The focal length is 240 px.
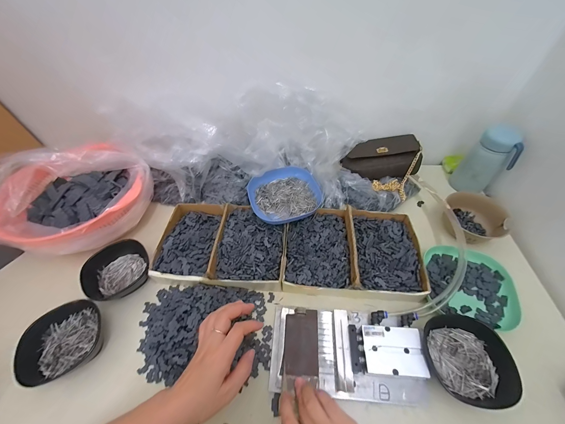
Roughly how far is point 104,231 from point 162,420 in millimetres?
334

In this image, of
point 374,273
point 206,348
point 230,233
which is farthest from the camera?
point 230,233

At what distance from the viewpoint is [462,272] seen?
1.254 feet

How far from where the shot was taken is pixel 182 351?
357mm

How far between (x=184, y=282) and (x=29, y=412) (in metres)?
0.253

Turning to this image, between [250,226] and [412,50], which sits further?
[412,50]

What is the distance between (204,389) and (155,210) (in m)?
0.415

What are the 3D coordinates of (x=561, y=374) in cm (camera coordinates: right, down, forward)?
(39.9, 23.3, 34.2)

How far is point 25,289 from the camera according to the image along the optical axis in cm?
46.1

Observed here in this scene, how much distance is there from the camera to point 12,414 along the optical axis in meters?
0.333

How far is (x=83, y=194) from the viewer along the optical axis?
0.471 m

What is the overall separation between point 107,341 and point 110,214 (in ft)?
0.696

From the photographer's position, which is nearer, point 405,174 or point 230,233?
point 230,233

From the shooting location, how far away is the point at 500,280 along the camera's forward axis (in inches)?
16.32

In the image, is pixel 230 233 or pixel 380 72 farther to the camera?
pixel 380 72

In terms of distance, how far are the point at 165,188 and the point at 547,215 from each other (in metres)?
0.808

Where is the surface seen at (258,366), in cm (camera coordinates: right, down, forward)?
(-3.7, 23.5, 36.2)

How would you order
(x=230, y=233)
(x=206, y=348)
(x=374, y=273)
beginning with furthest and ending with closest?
(x=230, y=233) > (x=374, y=273) > (x=206, y=348)

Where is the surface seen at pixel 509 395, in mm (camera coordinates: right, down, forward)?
(285, 230, 300)

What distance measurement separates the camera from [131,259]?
0.466 m

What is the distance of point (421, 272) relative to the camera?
0.407 m

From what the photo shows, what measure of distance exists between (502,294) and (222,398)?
46.3cm

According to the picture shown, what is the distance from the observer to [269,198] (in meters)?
0.505
